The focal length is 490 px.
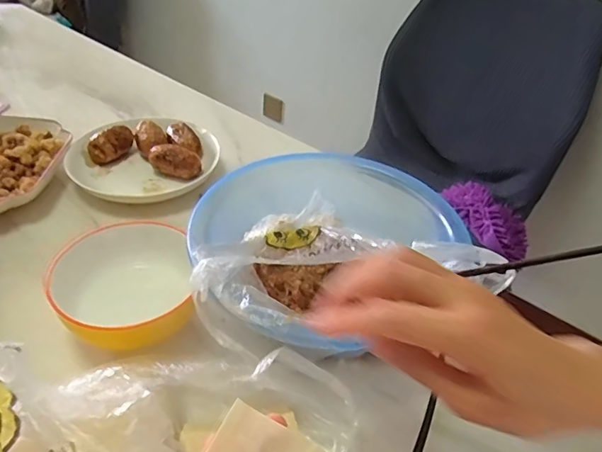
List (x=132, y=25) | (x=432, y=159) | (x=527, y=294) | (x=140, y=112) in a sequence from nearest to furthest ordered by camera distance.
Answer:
(x=140, y=112), (x=432, y=159), (x=527, y=294), (x=132, y=25)

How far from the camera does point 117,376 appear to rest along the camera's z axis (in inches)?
12.78

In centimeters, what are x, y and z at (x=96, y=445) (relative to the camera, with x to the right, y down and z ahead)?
(-11.1, 11.9, 26.5)

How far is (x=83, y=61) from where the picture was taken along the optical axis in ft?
2.745

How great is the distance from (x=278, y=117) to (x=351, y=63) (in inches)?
12.57

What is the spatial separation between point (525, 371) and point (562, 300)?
1.523 meters

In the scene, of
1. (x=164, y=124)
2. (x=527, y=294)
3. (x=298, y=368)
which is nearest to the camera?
(x=298, y=368)

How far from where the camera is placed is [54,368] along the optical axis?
15.94 inches

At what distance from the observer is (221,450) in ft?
0.893

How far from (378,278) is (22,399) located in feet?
0.676

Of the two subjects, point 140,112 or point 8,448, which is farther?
point 140,112

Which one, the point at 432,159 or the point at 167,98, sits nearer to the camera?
the point at 167,98

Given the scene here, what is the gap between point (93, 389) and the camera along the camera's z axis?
0.993 feet

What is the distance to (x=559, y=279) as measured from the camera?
60.93 inches

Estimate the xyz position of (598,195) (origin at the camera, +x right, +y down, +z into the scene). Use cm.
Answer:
(87.1, -9.0, 143.2)

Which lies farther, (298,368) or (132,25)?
(132,25)

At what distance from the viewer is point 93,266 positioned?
42.5cm

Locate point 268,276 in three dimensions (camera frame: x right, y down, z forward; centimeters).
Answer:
(-2.9, 4.5, 43.6)

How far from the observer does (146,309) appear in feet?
1.427

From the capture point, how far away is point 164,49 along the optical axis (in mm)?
2082

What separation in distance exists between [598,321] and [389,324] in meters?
1.697

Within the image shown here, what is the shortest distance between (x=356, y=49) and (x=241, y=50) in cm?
42.4

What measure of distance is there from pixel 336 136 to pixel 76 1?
1.015 metres
